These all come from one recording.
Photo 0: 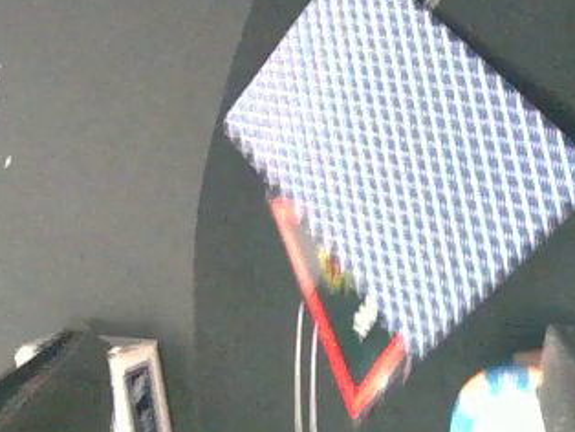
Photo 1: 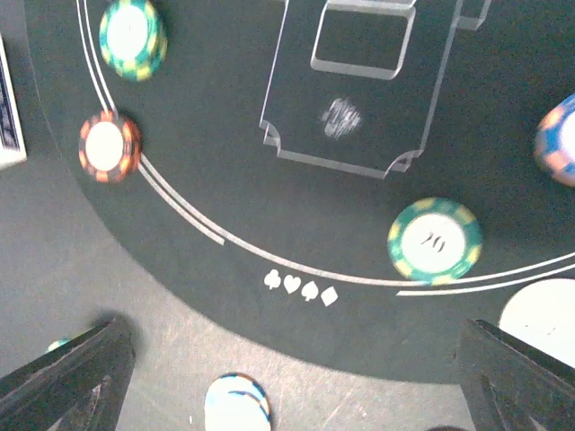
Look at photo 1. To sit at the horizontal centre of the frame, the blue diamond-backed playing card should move right.
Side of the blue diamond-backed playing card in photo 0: right.
